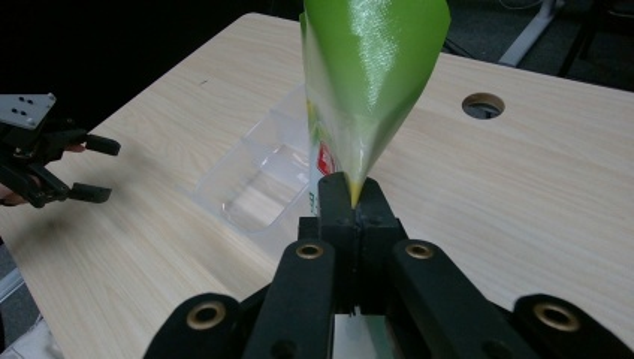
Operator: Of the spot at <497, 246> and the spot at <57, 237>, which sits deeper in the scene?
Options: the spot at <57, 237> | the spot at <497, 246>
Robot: the spot at <57, 237>
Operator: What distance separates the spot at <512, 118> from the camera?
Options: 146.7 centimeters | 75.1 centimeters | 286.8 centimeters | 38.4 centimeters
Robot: 38.4 centimeters
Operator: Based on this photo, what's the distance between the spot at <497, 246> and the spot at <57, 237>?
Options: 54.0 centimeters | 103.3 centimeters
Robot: 54.0 centimeters
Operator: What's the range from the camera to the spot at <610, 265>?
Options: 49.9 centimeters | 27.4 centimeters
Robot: 27.4 centimeters
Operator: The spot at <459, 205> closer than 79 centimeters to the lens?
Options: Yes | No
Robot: Yes
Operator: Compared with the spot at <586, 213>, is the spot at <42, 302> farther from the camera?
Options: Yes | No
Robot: Yes
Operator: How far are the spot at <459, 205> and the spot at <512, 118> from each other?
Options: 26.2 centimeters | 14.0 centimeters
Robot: 14.0 centimeters
